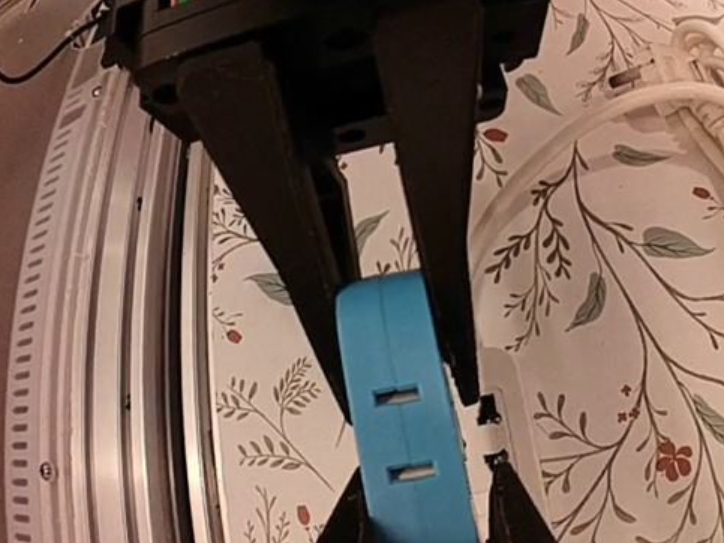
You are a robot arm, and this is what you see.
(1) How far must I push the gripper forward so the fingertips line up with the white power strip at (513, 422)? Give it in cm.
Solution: About 7.1 cm along the axis.
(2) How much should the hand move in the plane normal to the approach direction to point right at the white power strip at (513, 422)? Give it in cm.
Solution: The alignment correction needed for the white power strip at (513, 422) in the gripper frame is 3.2 cm right and 5.9 cm down.
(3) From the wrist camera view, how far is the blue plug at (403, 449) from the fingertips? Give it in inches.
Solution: The fingertips are 1.0 in from the blue plug at (403, 449).
